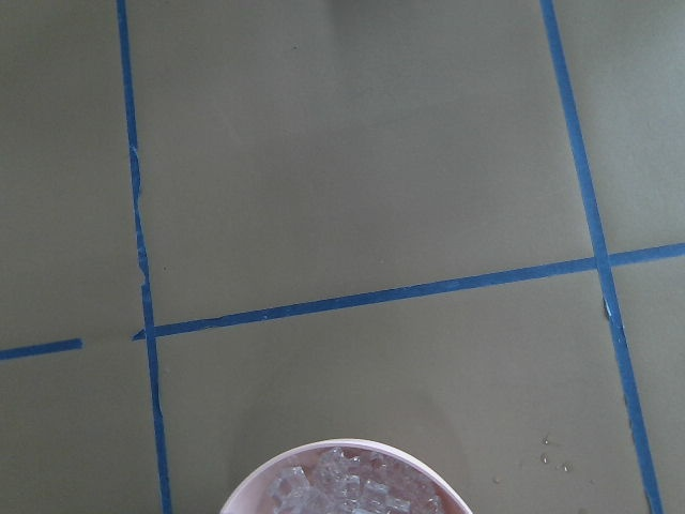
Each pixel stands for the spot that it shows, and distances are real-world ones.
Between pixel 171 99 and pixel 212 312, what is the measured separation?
0.705 ft

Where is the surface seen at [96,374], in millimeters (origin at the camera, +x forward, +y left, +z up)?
(473, 236, -114)

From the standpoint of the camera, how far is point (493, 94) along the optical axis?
434 mm

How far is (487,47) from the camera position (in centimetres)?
44.0

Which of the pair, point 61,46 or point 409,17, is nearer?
point 409,17

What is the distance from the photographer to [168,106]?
0.489m

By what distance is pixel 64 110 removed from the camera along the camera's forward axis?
0.510 meters

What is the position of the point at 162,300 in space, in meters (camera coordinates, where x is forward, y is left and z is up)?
(0.470, 0.172, -0.043)

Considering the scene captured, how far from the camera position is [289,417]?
0.437m

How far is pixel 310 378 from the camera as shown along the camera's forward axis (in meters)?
0.437

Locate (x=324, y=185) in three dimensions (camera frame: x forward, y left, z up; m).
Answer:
(0.453, 0.017, 0.064)

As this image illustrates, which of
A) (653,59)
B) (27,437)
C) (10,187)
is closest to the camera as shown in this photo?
(653,59)

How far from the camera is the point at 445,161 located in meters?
0.436

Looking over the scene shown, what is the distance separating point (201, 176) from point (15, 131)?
8.62 inches

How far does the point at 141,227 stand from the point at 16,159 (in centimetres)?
16.5

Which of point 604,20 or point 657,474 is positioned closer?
point 657,474

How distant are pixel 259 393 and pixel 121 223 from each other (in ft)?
0.705

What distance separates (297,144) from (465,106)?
0.155 m

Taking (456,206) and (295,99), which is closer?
(456,206)

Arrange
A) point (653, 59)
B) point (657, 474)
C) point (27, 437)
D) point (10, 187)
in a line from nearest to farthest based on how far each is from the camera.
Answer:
point (657, 474) → point (653, 59) → point (27, 437) → point (10, 187)

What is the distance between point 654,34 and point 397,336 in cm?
33.6

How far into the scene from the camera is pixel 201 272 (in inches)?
18.33

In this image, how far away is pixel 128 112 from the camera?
0.496 metres
